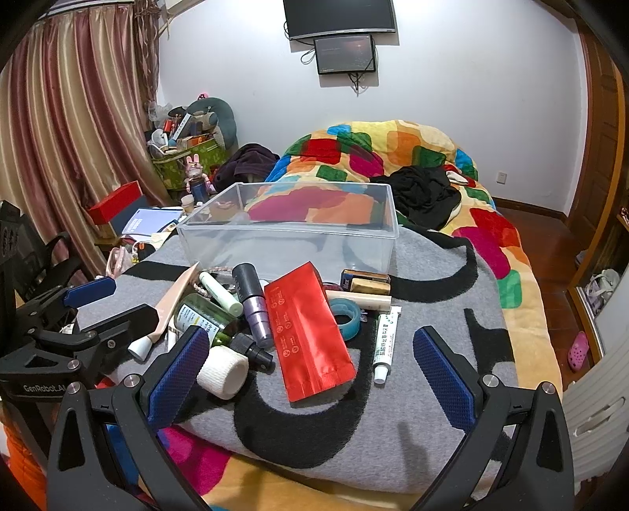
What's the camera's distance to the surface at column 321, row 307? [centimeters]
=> I'd say 20.2 cm.
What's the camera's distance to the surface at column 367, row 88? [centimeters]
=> I'd say 134.5 cm.
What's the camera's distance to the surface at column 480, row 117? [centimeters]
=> I'd say 119.3 cm.
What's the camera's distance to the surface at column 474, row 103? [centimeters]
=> I'd say 114.7 cm.
